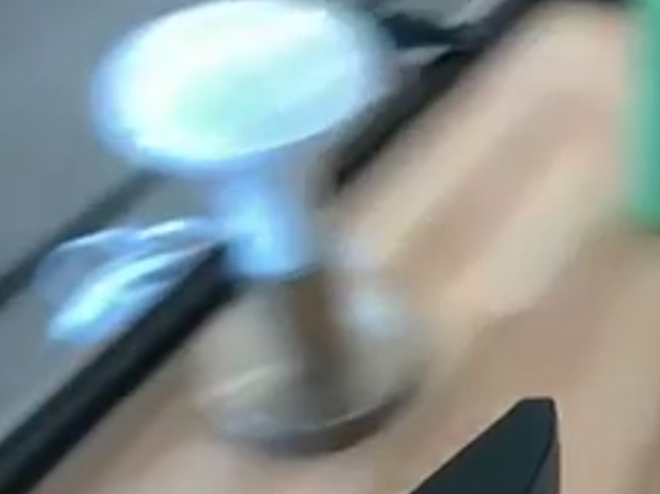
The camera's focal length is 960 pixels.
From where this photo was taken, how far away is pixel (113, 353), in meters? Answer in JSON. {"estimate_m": 0.476}
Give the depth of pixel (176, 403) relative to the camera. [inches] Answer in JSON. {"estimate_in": 18.3}
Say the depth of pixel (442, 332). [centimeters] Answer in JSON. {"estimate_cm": 47.0}
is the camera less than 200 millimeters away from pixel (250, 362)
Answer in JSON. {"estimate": false}
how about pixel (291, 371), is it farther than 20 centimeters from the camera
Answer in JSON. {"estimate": true}
